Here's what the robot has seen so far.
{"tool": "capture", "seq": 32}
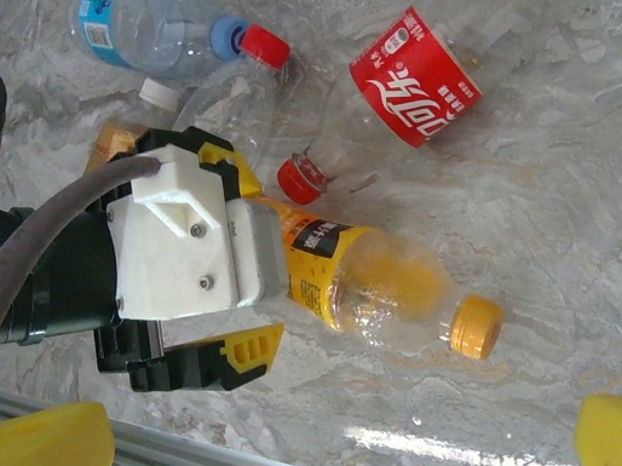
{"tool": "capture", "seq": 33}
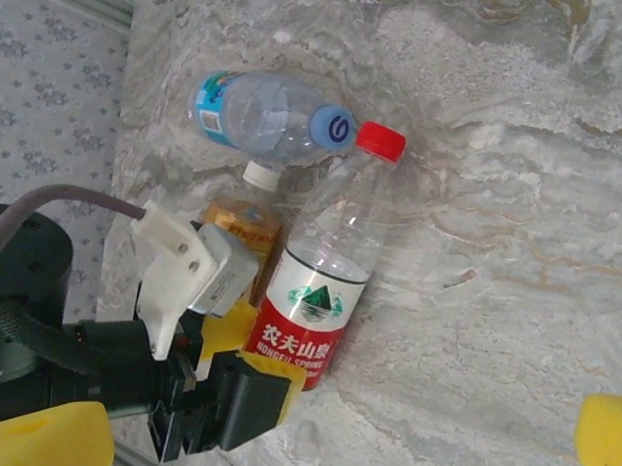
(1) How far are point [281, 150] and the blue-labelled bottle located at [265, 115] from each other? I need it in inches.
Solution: 1.2 in
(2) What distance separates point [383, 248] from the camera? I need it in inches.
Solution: 13.4 in
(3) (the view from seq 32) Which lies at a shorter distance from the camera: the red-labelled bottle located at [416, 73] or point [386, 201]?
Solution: the red-labelled bottle located at [416, 73]
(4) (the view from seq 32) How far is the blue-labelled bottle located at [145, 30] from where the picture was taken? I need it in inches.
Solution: 14.8 in
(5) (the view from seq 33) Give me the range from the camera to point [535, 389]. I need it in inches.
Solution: 9.7 in
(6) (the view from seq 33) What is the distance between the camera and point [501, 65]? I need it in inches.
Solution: 11.5 in
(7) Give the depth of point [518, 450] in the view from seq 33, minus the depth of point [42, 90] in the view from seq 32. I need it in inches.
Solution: -13.6 in
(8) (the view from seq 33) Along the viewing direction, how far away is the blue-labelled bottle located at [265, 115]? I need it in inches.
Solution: 15.2 in
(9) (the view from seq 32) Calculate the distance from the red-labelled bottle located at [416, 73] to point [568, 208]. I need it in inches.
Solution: 4.2 in
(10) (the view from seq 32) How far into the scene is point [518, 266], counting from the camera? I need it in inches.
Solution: 9.9 in
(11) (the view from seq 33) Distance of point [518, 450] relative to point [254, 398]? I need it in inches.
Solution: 5.9 in
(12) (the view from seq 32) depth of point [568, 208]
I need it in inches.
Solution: 9.4 in
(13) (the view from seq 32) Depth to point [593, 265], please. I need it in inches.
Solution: 9.1 in
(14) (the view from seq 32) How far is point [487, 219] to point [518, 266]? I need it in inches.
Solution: 1.3 in
